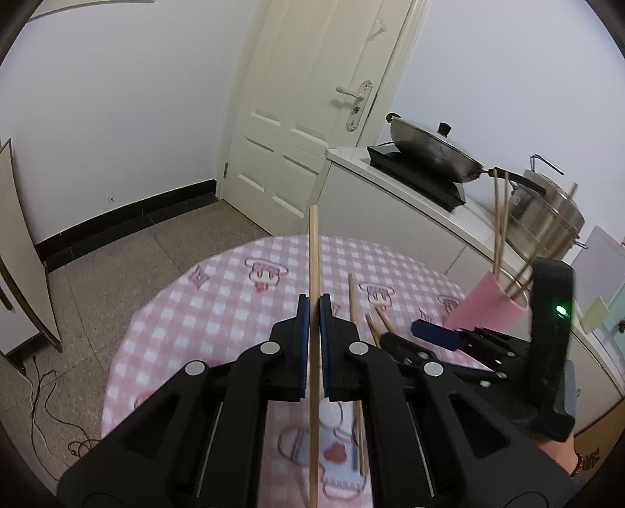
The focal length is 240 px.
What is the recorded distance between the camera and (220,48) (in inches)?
38.45

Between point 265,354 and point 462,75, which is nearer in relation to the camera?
point 265,354

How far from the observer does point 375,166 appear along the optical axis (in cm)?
58.6

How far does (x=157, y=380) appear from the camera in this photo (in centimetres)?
14.2

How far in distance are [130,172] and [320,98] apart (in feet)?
3.583

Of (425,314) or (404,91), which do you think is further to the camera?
(404,91)

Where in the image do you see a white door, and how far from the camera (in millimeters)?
(313,117), 1066 millimeters

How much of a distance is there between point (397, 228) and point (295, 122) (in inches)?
34.11

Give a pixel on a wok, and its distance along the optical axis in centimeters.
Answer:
(434, 152), 53.1 centimeters

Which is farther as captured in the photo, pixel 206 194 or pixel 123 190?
pixel 206 194

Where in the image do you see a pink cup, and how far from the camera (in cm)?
[488,305], 22.9 cm

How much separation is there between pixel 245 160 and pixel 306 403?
1439 millimetres

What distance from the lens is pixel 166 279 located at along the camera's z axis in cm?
97.3

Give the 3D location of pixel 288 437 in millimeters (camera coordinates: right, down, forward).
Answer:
(-21, 155, 144)

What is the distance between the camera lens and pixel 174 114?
3.445 ft

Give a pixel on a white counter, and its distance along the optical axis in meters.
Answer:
[391, 184], 0.515 meters

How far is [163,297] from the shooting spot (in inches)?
8.14

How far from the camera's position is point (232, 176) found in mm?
1511

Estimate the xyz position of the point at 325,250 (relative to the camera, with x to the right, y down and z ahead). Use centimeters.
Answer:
(1.6, 1.4, 35.8)

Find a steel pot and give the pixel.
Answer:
[547, 211]

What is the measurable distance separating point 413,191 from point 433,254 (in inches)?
6.12

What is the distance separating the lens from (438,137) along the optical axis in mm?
498
